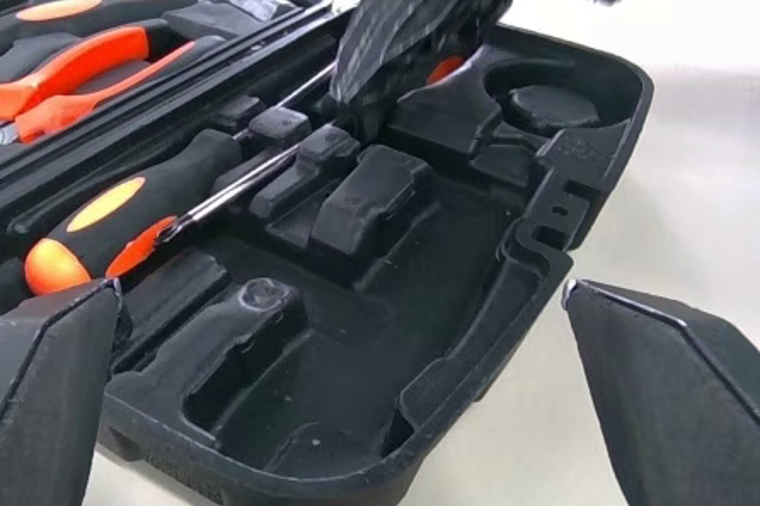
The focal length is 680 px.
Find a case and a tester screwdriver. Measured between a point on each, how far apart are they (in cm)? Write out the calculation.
Case: pixel (309, 343), depth ~ 18.2 cm
Tester screwdriver: pixel (104, 239), depth ~ 18.9 cm
Offset in the image plane ~ 6.4 cm
Depth offset = 18.9 - 18.2 = 0.7 cm
Distance = sqrt(offset in the image plane**2 + depth offset**2) = sqrt(6.4**2 + 0.7**2) = 6.4 cm
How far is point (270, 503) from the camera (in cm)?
12.8
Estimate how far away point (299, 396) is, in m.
0.167
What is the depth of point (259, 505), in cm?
12.9
